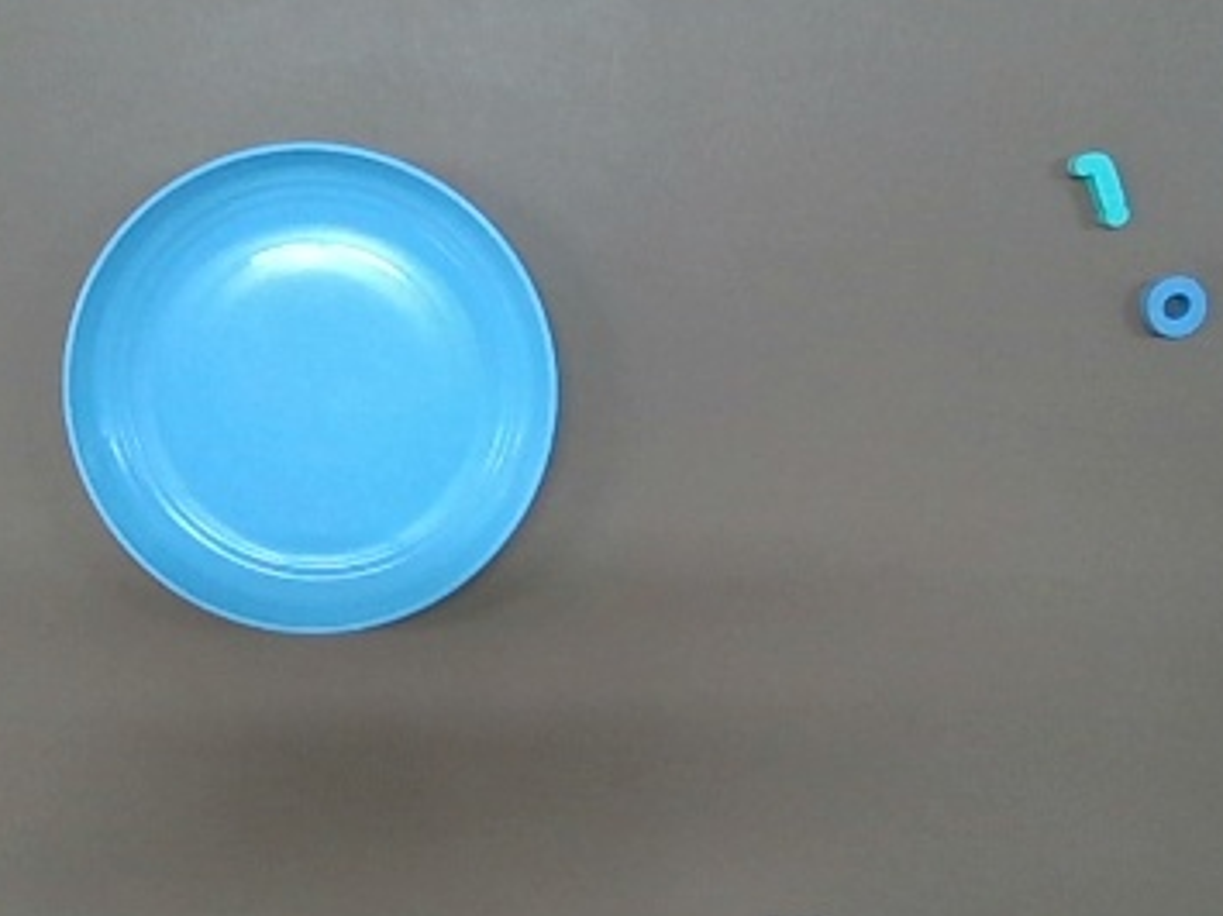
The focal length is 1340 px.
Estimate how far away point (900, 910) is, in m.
0.590
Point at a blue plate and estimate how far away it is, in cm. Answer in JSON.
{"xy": [304, 352], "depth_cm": 55.0}
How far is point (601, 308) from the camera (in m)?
0.554
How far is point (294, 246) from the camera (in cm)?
54.4
